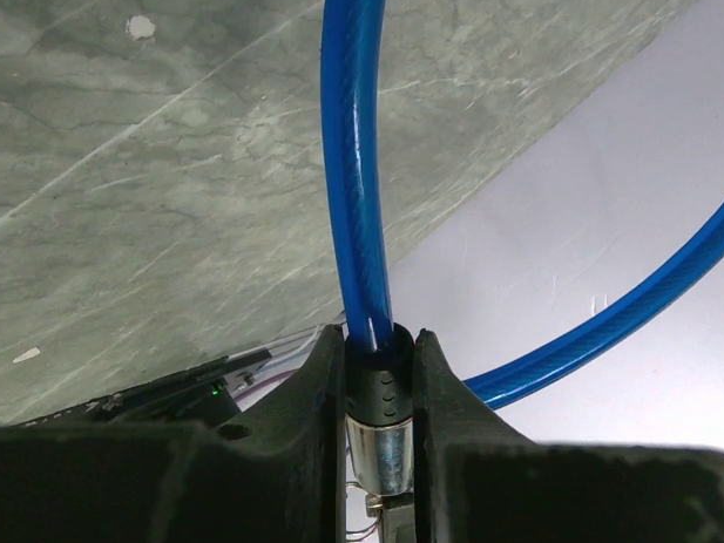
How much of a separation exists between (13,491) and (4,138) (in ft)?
0.406

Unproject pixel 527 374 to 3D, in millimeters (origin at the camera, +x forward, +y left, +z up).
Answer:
(160, -54, -34)

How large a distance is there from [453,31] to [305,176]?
0.095m

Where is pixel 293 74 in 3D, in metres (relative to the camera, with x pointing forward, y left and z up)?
(0.178, 0.023, 0.068)

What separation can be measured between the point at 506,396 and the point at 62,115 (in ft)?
0.488

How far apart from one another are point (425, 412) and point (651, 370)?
0.586 m

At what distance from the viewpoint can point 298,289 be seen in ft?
1.360

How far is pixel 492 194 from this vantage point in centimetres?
62.0

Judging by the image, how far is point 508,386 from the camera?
16.1cm

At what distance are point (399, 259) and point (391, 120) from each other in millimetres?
355

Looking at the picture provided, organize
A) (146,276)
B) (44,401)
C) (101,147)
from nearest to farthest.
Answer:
(101,147), (146,276), (44,401)

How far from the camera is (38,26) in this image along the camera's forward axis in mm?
112

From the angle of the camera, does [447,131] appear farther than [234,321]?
No

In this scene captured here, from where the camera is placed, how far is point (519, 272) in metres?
0.612

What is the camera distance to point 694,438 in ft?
1.794

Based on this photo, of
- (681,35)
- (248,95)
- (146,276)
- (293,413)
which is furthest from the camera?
(681,35)

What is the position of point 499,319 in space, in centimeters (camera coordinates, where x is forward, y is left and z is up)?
(62.3, -17.3, -6.0)

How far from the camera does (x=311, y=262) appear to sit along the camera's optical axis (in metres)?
0.375

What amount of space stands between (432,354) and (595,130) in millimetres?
558

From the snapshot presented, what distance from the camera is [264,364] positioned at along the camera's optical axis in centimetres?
52.1

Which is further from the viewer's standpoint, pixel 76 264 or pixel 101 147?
pixel 76 264

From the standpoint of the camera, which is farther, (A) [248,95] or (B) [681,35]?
(B) [681,35]

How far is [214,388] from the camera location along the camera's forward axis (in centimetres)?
43.5
